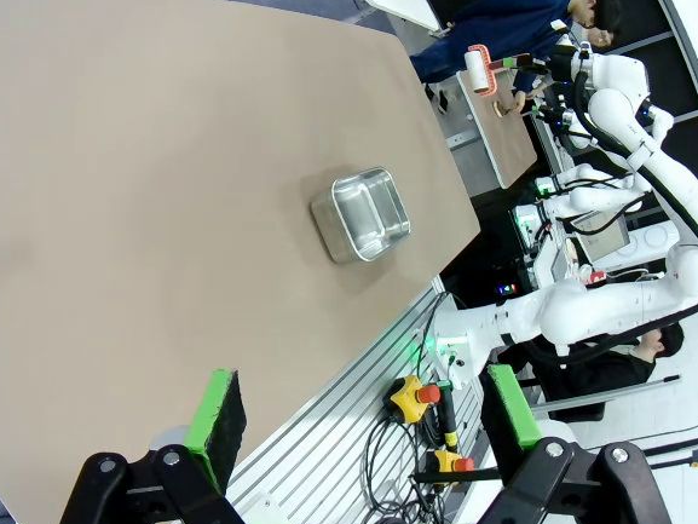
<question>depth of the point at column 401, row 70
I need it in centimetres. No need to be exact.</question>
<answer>106 centimetres.</answer>
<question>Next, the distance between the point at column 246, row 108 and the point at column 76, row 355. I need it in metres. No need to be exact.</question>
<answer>0.40 metres.</answer>
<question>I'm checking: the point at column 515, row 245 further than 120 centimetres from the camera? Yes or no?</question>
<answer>Yes.</answer>
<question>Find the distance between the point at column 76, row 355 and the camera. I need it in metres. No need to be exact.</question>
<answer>0.34 metres.</answer>
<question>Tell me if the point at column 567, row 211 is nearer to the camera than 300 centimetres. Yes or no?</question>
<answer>Yes.</answer>
